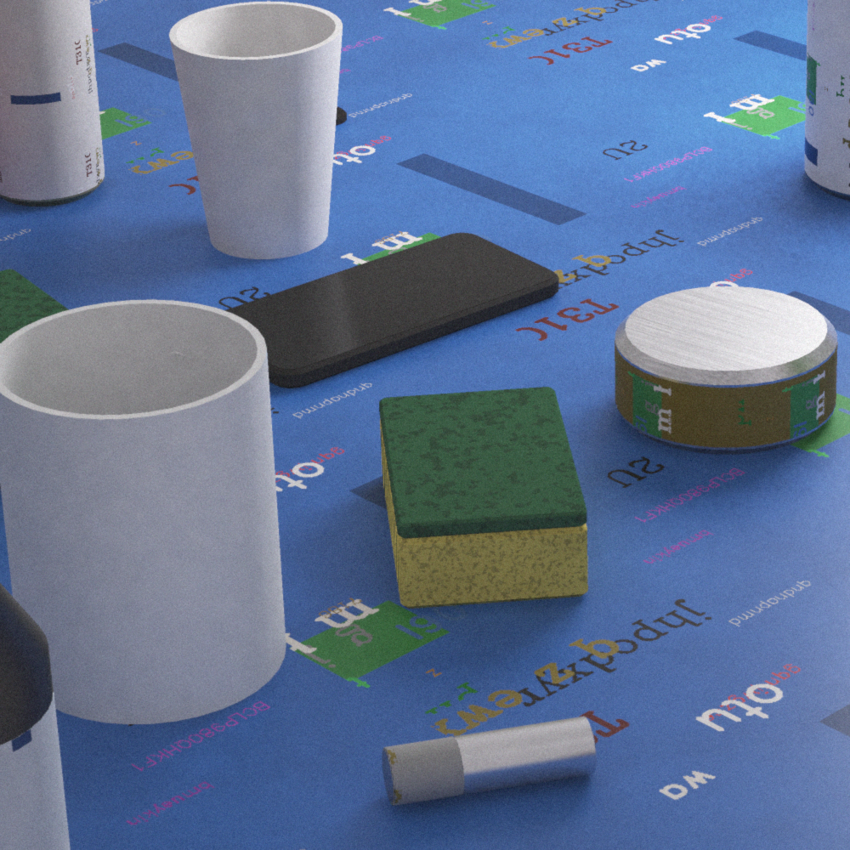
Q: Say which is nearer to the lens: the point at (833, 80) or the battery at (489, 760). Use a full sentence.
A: The point at (833, 80) and the battery at (489, 760) differ in depth, and the closer of them is the battery at (489, 760).
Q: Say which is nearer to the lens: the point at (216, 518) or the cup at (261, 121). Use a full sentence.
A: The point at (216, 518) and the cup at (261, 121) differ in depth, and the closer of them is the point at (216, 518).
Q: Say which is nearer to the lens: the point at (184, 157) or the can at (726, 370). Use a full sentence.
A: The point at (184, 157) and the can at (726, 370) differ in depth, and the closer of them is the can at (726, 370).
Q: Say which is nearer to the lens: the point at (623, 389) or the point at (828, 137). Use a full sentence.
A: The point at (623, 389) and the point at (828, 137) differ in depth, and the closer of them is the point at (623, 389).
